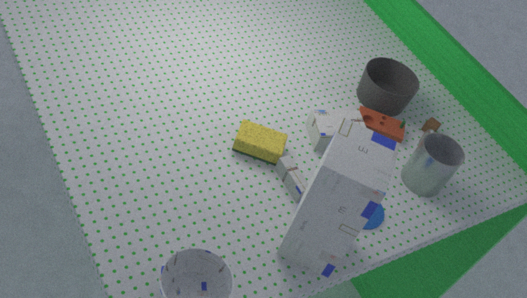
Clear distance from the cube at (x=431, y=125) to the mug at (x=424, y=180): 8.4 centimetres
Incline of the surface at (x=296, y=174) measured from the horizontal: 0 deg
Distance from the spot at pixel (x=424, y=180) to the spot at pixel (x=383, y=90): 23.9 centimetres
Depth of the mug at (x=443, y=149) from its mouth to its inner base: 10.2 centimetres
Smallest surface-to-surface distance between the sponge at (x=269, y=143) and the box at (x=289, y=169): 0.5 centimetres
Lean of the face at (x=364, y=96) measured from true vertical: 5 deg
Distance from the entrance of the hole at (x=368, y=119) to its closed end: 1.2 centimetres
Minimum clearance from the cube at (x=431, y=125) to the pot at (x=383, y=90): 5.9 centimetres
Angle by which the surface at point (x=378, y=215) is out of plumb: 90 deg
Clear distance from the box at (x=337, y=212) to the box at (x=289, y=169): 0.8 centimetres
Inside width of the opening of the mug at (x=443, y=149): 8.7 centimetres
